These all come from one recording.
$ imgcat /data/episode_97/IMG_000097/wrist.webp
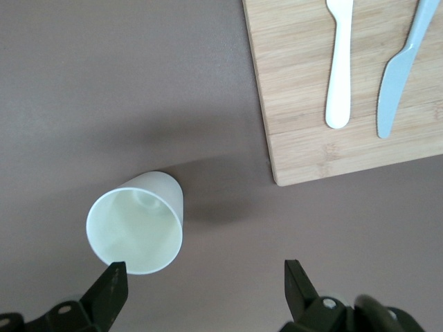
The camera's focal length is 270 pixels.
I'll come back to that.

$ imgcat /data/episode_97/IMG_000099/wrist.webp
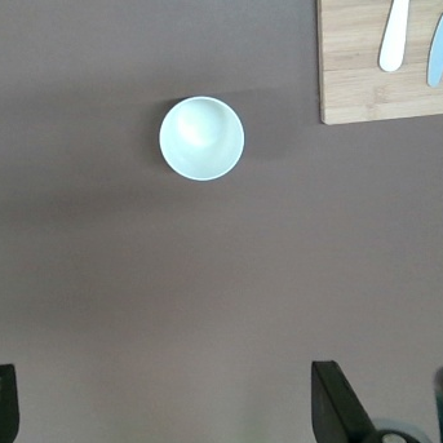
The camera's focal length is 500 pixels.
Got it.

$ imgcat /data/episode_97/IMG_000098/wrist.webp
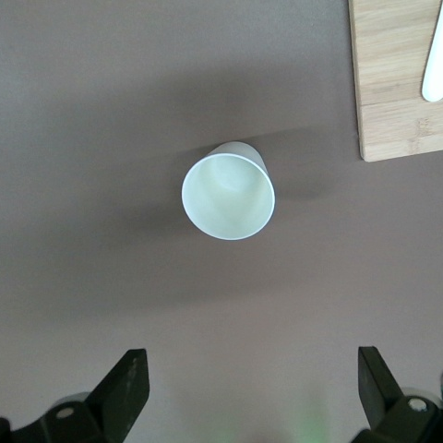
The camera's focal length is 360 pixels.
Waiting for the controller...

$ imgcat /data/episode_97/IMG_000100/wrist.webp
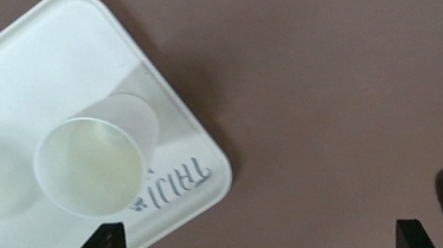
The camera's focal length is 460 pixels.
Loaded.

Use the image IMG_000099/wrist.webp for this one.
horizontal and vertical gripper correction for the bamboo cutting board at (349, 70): 0.17 m right and 0.14 m up
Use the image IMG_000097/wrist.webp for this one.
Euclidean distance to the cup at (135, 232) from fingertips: 0.12 m
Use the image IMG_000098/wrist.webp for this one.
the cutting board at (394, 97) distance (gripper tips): 0.26 m
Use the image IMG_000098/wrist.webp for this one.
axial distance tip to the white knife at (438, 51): 0.16 m
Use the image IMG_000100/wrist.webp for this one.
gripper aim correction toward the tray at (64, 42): 0.17 m left and 0.05 m up
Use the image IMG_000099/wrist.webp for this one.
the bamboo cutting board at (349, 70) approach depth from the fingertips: 0.35 m
